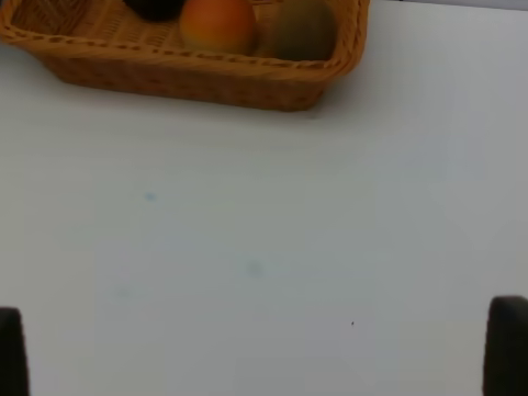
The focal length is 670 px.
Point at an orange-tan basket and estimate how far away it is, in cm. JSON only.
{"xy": [65, 14], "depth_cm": 61.8}
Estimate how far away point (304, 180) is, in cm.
50.1
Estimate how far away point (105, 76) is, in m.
0.549
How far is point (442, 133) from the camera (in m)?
0.533
